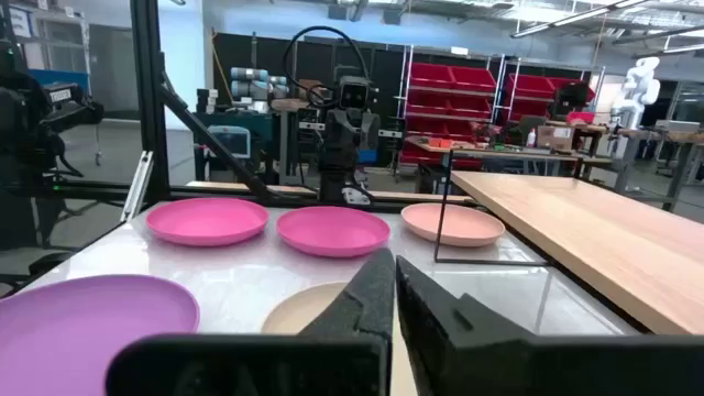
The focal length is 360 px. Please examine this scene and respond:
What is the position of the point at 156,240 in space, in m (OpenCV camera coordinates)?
(-0.300, 0.063, 0.543)

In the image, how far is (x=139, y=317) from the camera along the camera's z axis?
1.144 feet

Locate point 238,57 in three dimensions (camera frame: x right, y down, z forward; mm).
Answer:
(-1322, -1633, 4094)

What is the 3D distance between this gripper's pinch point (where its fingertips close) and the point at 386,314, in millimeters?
43

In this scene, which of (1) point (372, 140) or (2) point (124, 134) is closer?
(1) point (372, 140)

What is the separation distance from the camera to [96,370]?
0.941 ft

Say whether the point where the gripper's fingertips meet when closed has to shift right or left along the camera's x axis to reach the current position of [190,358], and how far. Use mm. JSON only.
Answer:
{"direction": "left", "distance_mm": 27}

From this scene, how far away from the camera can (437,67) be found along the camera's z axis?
3.983 meters

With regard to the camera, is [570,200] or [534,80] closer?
[570,200]

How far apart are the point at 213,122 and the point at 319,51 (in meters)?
2.173

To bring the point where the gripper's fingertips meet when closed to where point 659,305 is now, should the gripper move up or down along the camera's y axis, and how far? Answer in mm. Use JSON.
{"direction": "down", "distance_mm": 37}

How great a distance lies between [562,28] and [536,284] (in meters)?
5.403

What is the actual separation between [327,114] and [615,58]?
5.665m

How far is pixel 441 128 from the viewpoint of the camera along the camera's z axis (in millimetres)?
4042

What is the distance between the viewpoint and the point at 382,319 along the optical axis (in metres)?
0.064

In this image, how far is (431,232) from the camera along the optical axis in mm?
622

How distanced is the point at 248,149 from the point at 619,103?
2966mm

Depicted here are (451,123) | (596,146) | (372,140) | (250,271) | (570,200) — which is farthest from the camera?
(451,123)

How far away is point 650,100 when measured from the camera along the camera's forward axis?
2732mm

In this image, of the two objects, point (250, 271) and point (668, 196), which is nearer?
point (250, 271)

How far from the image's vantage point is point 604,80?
4.520 m

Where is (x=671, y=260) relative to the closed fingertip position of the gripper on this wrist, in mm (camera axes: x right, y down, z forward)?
(213, 24, 138)

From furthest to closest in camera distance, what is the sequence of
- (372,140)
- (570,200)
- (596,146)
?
1. (596,146)
2. (372,140)
3. (570,200)

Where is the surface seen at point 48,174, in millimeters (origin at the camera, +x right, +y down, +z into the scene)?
(-603, -50, 701)

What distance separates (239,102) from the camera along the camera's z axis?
100.85 inches

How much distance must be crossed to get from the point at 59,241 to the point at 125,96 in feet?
8.528

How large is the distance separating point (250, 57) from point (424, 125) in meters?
2.147
